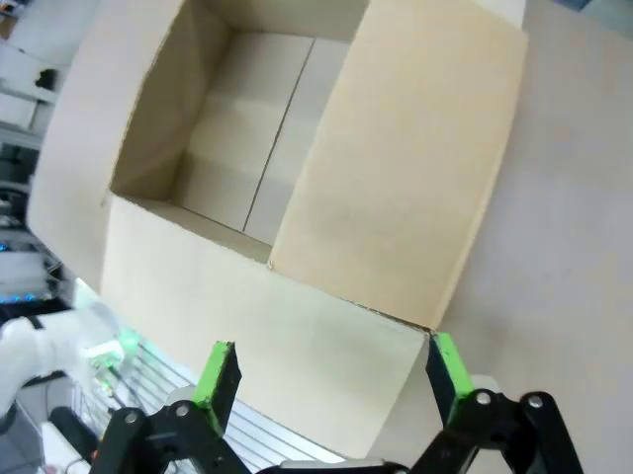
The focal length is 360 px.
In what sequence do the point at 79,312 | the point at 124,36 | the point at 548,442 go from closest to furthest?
the point at 548,442 < the point at 124,36 < the point at 79,312

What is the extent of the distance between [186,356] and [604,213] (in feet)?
1.432

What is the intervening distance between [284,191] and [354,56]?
0.194 m

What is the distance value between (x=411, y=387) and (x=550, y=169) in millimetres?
259

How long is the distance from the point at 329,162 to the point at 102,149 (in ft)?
1.522

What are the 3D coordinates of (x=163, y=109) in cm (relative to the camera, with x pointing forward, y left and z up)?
(37.1, 17.8, 15.8)

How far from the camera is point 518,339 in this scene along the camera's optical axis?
0.996ft

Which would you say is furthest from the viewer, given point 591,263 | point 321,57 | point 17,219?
point 17,219

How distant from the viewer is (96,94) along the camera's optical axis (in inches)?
20.27

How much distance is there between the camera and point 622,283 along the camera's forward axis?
0.868ft

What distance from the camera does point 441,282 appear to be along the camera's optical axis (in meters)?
0.230

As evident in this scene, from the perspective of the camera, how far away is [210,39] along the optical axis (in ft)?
1.252

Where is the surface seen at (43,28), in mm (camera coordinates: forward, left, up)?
(2303, 2706, 2146)

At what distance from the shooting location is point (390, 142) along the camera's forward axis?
218 millimetres

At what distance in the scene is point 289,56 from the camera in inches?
15.17

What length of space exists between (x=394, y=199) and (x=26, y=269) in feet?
7.902

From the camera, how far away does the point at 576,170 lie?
284 mm

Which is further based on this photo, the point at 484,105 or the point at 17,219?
the point at 17,219

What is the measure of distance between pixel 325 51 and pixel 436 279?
291 mm

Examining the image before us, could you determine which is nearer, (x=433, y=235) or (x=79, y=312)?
(x=433, y=235)

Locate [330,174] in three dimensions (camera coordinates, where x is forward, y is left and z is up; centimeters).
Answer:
(22.2, -0.9, 4.5)

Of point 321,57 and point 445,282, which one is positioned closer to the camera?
point 445,282

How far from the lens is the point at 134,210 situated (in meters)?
0.340
